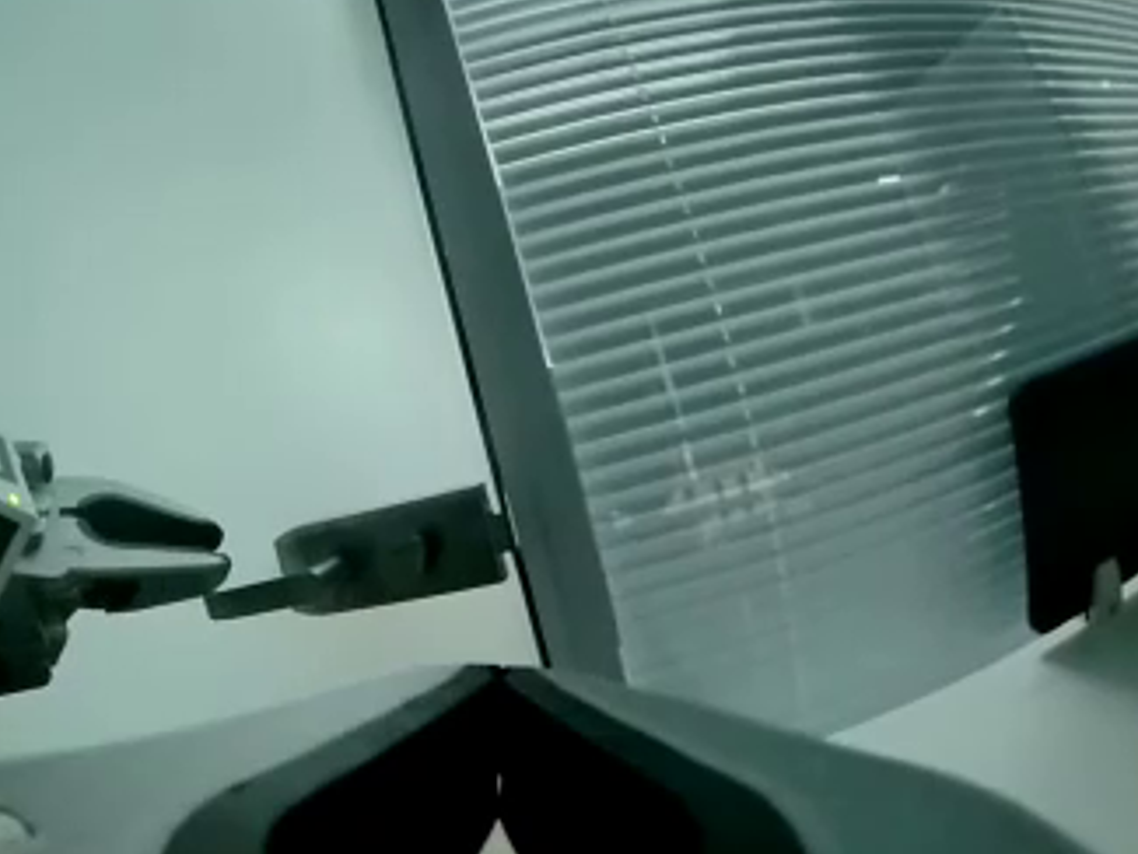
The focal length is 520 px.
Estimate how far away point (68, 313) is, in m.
0.454
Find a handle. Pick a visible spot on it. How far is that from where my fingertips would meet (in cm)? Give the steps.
Where the fingertips would meet: at (469, 647), depth: about 10.7 cm
Handle: at (390, 540), depth: about 36.3 cm
Forward = object depth - fingertip depth = 36.3 - 10.7 = 25.6 cm
Right of the fingertips: about -7.2 cm
Down from the fingertips: about 4.7 cm
Distance = sqrt(forward^2 + right^2 + down^2) = sqrt(25.6^2 + (-7.2)^2 + 4.7^2) = 27.0 cm
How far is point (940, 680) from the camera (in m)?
0.363
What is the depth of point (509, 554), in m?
0.405
